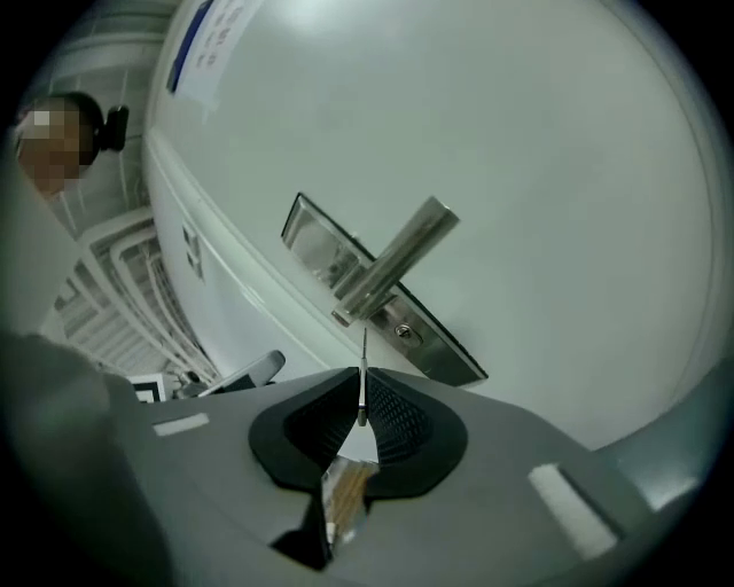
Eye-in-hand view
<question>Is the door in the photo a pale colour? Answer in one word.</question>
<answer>Yes</answer>
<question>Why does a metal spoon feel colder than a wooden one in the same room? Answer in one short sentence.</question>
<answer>Metal conducts heat away from your hand faster than wood does.</answer>
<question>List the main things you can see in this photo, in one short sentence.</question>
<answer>There is a pale door with a metal lever and lock plate, a gripper with black fingers holding a thin metal object, and a person at the left edge.</answer>
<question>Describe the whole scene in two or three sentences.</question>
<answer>A wide-angle camera looks past a grey gripper with black textured fingers, which hold a thin metal object pointed toward the lock on a pale door. The door has a shiny metal plate with a lever on it. At the left, a person with a blurred face stands in front of a background of white beams and pipes.</answer>
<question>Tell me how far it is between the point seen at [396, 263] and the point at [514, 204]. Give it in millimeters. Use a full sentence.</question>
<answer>The distance of the point seen at [396, 263] from the point at [514, 204] is about 110 mm.</answer>
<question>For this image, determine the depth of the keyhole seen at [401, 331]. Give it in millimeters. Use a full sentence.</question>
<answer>Measured from the camera, the keyhole seen at [401, 331] is 206 mm away.</answer>
